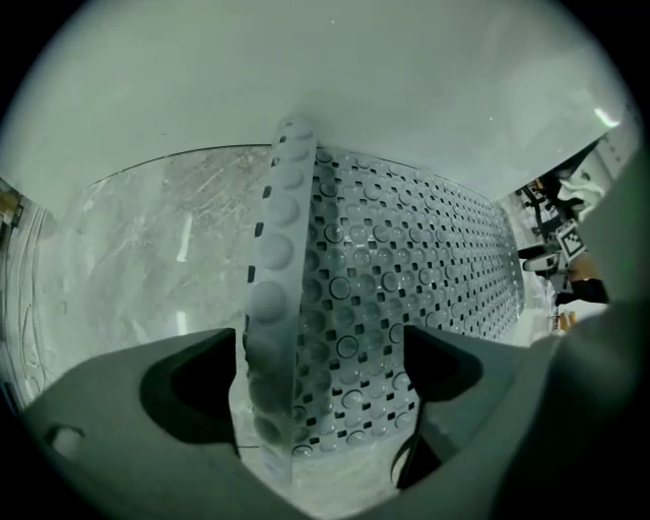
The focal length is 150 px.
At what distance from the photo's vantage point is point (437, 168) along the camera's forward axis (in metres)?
0.232

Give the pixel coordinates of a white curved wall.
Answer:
(335, 82)

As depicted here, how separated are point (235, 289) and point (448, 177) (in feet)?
1.381

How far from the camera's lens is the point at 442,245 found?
19.8 cm

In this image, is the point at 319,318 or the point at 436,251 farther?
the point at 436,251

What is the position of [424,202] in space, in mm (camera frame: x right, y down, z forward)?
(158, -84, 211)

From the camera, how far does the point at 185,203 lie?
0.133 meters

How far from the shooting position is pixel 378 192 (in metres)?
0.190

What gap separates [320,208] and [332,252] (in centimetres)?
5.0

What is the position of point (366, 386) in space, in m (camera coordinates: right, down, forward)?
(0.041, 0.129, 0.121)

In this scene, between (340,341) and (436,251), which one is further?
(436,251)

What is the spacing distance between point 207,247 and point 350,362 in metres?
0.177

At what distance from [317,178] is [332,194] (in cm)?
2.8

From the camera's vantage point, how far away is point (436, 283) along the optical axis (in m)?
0.176

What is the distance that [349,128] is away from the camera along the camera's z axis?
0.167 metres

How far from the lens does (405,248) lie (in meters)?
0.177

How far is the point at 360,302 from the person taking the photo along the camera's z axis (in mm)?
145
